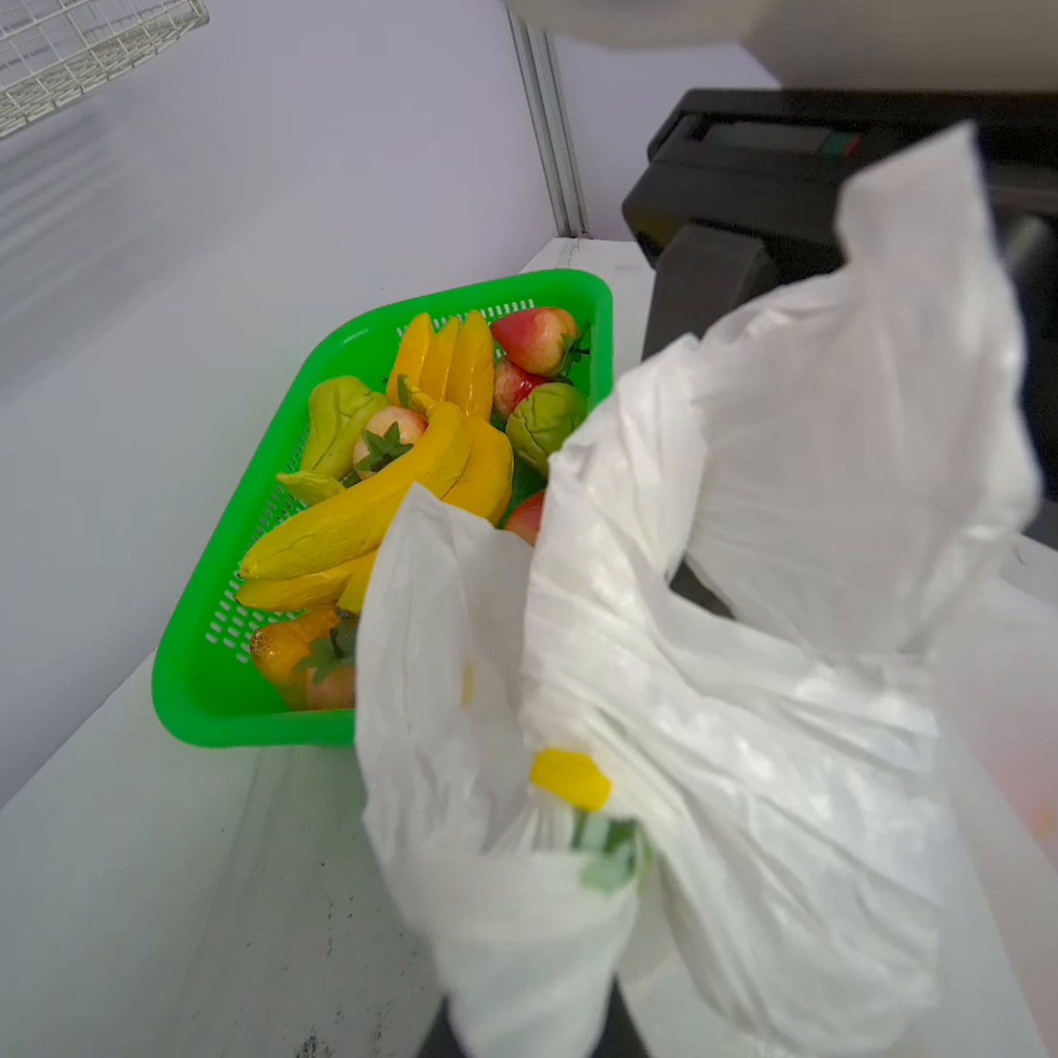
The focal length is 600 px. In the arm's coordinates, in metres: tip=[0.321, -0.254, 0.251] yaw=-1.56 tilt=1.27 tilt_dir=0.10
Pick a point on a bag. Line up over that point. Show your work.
Bag: at (739, 784)
Where the gripper would land: (687, 1053)
Gap right in the image ≈ 0.033 m
Gap up in the image ≈ 0.001 m
Image right, in the arm's axes = (cos(yaw), sin(yaw)) = (cos(-1.56), sin(-1.56)) = (0.011, -1.000)
Image up, in the arm's axes = (-sin(yaw), cos(yaw)) = (1.000, 0.011)
Move = gap right · image right + gap up · image up = 0.033 · (0.011, -1.000) + 0.001 · (1.000, 0.011) = (0.001, -0.033) m
Goal = tip + move = (0.321, -0.254) + (0.001, -0.033) = (0.322, -0.287) m
Length of the move = √(0.001² + (-0.033)²) = 0.033 m
Already lined up (within 0.02 m)? 0.033 ≥ 0.02, so no
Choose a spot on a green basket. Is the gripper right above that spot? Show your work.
Green basket: at (215, 699)
Where the gripper would land: (687, 1053)
Gap right in the image ≈ -0.227 m
Gap up in the image ≈ 0.143 m
Image right, in the arm's axes = (cos(yaw), sin(yaw)) = (cos(-1.56), sin(-1.56)) = (0.011, -1.000)
Image up, in the arm's axes = (-sin(yaw), cos(yaw)) = (1.000, 0.011)
Move = gap right · image right + gap up · image up = -0.227 · (0.011, -1.000) + 0.143 · (1.000, 0.011) = (0.141, 0.229) m
Goal = tip + move = (0.321, -0.254) + (0.141, 0.229) = (0.462, -0.025) m
Length of the move = √(0.141² + 0.229²) = 0.269 m
Lined up (within 0.02 m)? 0.269 ≥ 0.02, so no
